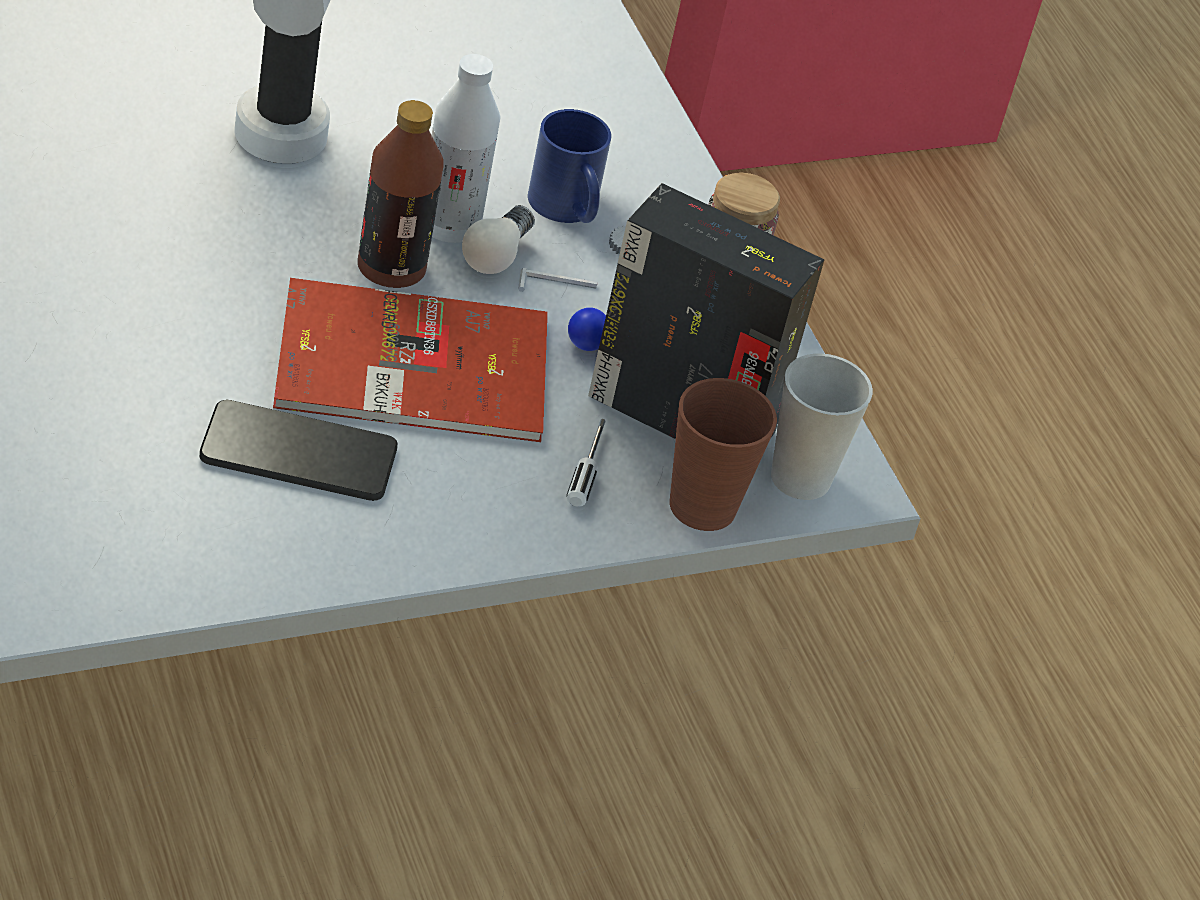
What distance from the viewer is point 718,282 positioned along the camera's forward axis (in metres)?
2.47

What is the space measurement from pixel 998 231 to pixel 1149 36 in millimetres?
586

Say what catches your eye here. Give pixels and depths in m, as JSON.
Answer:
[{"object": "bottle", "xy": [465, 148], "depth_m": 2.659}, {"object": "cup", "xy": [717, 450], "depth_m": 2.441}]

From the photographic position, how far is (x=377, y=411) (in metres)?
2.54

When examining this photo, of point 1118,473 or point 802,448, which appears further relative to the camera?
point 1118,473

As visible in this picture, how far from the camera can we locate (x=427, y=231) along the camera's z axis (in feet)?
8.69

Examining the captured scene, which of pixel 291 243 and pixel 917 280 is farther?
pixel 917 280

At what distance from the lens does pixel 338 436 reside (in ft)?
8.26

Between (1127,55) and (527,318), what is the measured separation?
2023 mm

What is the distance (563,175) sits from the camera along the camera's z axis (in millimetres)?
2745

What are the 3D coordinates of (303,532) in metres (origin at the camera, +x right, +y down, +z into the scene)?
(-0.243, 0.068, 2.444)

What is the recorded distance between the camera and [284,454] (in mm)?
2493

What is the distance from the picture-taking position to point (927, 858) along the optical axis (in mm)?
3263

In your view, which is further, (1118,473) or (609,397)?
(1118,473)

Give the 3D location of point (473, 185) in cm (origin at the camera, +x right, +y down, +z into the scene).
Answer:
(-11.4, -23.9, 269.3)

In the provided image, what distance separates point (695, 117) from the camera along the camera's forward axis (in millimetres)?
3996

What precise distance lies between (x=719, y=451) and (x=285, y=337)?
0.41 metres

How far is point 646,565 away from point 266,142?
57.9 centimetres
